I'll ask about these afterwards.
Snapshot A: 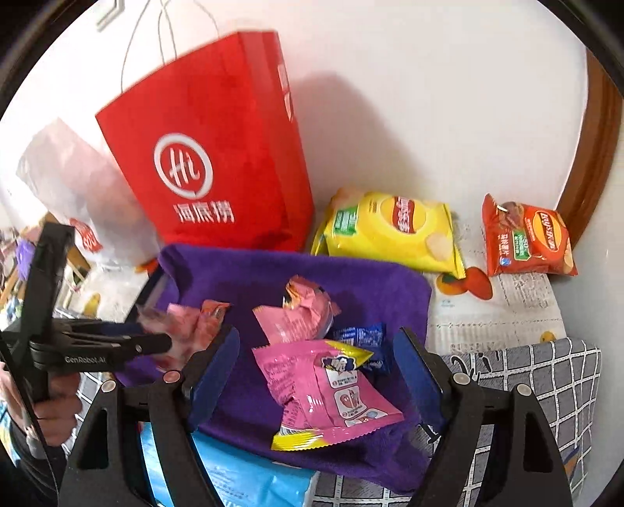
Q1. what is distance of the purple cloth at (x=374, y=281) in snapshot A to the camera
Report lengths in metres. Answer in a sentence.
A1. The camera is 0.251 m from the purple cloth at (x=374, y=281) in snapshot A.

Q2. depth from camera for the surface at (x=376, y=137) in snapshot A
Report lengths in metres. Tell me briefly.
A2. 0.282 m.

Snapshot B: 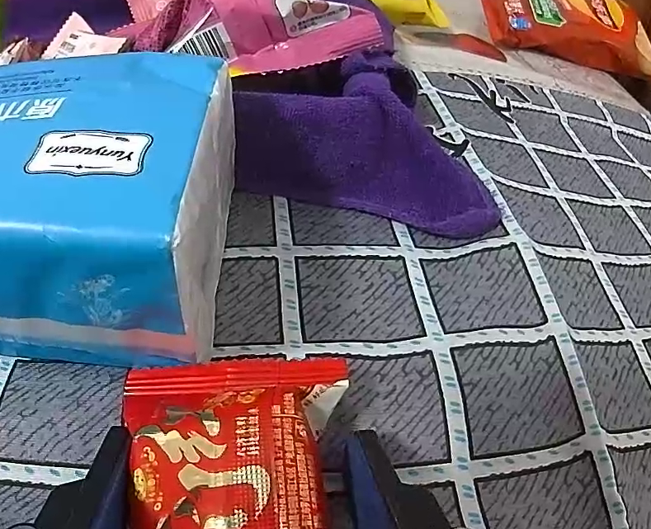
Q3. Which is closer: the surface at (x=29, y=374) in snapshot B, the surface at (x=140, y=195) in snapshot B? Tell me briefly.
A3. the surface at (x=140, y=195) in snapshot B

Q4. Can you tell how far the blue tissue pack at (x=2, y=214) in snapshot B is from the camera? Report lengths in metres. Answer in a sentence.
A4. Its depth is about 0.089 m.

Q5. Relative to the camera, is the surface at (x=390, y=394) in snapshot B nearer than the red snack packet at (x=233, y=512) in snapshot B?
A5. nope

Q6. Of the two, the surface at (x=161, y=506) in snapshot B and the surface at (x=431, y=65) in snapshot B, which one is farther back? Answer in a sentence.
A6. The farther one is the surface at (x=431, y=65) in snapshot B.

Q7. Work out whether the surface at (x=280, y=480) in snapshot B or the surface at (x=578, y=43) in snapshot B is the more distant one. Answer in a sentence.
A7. It would be the surface at (x=578, y=43) in snapshot B.

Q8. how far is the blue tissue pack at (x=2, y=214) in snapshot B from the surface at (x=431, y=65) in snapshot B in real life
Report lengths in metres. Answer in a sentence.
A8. The distance is about 0.280 m.

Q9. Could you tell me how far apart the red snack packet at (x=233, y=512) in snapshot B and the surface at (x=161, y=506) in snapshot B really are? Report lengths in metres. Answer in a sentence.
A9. They're about 0.014 m apart.

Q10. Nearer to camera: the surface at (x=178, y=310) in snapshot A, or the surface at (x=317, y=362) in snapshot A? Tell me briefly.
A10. the surface at (x=317, y=362) in snapshot A

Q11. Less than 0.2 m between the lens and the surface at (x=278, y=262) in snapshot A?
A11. nope

